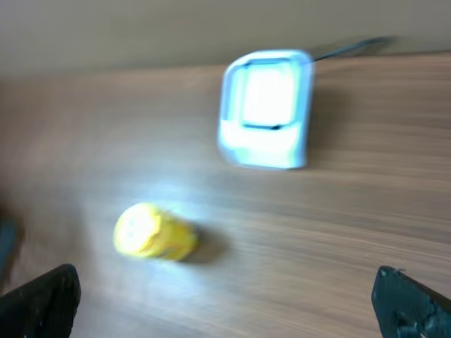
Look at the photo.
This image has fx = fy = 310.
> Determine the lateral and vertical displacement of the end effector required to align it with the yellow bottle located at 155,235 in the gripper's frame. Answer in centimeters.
Left 7.8 cm, down 13.2 cm.
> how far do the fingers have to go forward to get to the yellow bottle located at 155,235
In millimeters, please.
Approximately 198 mm.
